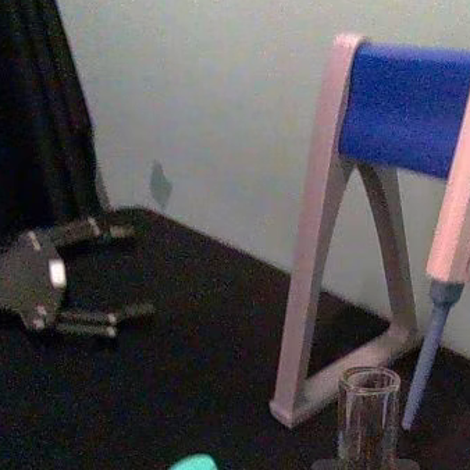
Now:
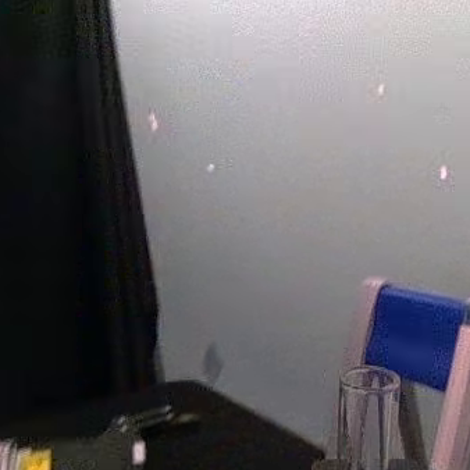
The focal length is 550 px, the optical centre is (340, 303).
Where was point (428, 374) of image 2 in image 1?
[422, 159]
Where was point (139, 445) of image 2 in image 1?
[57, 265]
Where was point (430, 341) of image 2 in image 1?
[425, 113]
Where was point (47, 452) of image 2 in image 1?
out of view
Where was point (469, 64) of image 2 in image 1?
out of view
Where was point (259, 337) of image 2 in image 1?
[209, 148]
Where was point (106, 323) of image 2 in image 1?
[30, 142]
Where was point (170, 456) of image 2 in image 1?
[116, 287]
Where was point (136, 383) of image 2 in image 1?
[78, 212]
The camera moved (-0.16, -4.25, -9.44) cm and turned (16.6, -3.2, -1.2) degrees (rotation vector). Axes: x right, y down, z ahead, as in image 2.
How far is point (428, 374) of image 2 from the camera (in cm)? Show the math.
In image 1: (422, 159)
Lens distortion: small
Corrected for the turn = (422, 159) rotated by (-16.6, 3.2, 1.2) degrees = (452, 323)
Disparity in y = 323 - 374 = -51 px
Pixels from centre = 323 - 303 = 20 px
Depth = (focal length × move down - pixels from centre × move ahead) / disparity = (550 × (-4.25) - 20 × (-9.44)) / (-51) = (-2337.5 - (-188.8)) / (-51) = -2148.7 / (-51) = 42.1 cm
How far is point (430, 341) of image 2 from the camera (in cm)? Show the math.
In image 1: (425, 113)
Lens distortion: small
Corrected for the turn = (425, 113) rotated by (-16.6, 3.2, 1.2) degrees = (454, 280)
Disparity in y = 280 - 341 = -61 px
Pixels from centre = 280 - 303 = -23 px
Depth = (focal length × move down - pixels from centre × move ahead) / disparity = (550 × (-4.25) - (-23) × (-9.44)) / (-61) = (-2337.5 - 217.12) / (-61) = -2554.62 / (-61) = 41.9 cm
